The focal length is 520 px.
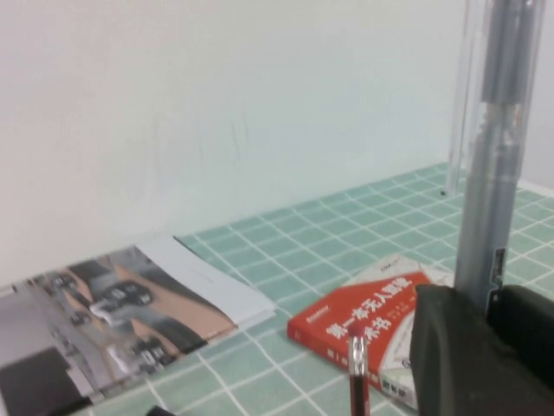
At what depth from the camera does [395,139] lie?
80.6cm

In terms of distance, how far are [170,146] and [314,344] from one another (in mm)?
297

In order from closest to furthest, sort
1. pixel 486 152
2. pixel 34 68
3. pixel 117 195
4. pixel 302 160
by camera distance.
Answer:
pixel 486 152 → pixel 34 68 → pixel 117 195 → pixel 302 160

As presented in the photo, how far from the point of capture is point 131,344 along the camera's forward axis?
455 mm

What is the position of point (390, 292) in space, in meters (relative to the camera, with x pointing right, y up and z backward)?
(0.115, -0.074, -0.506)

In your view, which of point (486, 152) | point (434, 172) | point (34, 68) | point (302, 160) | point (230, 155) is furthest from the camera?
point (434, 172)

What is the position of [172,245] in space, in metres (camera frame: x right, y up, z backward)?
(-0.119, -0.036, -0.628)

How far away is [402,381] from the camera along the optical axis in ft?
1.29

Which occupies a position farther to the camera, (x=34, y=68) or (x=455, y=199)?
(x=455, y=199)

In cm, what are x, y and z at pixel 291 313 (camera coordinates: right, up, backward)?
(1.9, -9.5, -50.7)

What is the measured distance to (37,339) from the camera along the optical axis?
46.3 centimetres

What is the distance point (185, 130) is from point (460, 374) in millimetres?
572

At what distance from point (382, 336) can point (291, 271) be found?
0.16 m

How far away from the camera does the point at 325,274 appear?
0.57 meters

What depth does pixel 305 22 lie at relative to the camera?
650 mm

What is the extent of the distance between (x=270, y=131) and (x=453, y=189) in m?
0.30

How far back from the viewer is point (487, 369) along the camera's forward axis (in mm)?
76

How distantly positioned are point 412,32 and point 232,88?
0.29m

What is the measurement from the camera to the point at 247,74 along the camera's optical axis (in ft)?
2.08

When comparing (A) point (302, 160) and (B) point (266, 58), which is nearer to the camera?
(B) point (266, 58)

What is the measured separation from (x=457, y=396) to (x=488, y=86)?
0.06 meters

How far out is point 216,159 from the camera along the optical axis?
654mm

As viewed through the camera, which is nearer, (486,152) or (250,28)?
(486,152)
